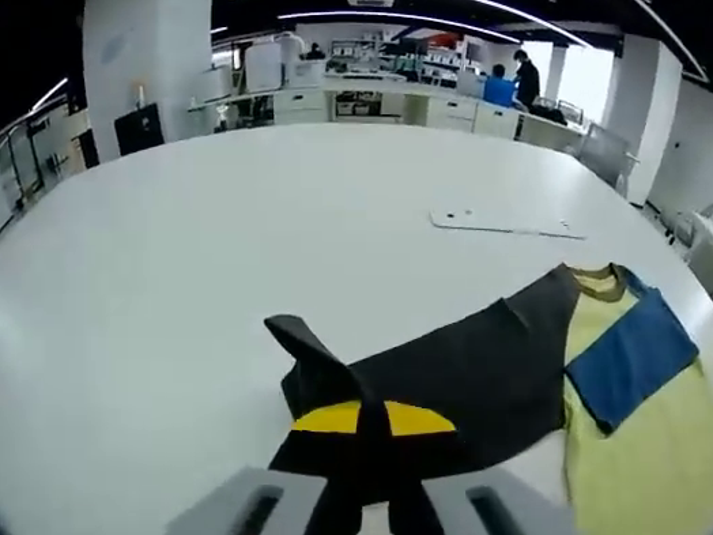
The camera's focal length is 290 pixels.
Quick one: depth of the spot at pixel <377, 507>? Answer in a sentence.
Relative to the camera, the spot at pixel <377, 507> sits at a depth of 14.0 cm.
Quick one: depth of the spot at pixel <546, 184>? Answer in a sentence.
Relative to the camera, the spot at pixel <546, 184> sits at a depth of 55.8 cm.
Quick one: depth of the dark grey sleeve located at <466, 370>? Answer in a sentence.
Relative to the camera, the dark grey sleeve located at <466, 370> sits at a depth of 21.2 cm.
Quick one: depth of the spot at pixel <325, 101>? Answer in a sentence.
Relative to the camera, the spot at pixel <325, 101> sits at a depth of 190.3 cm.
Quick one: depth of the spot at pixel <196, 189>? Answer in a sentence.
Relative to the camera, the spot at pixel <196, 189> sits at a depth of 48.6 cm.
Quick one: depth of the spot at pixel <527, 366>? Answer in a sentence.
Relative to the camera, the spot at pixel <527, 366> sits at a depth of 21.2 cm.
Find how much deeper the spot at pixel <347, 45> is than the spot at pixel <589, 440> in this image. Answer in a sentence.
The range offset of the spot at pixel <347, 45> beyond the spot at pixel <589, 440> is 466.1 cm.
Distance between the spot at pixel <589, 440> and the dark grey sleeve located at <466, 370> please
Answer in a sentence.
The distance of the spot at pixel <589, 440> from the dark grey sleeve located at <466, 370> is about 14.2 cm.
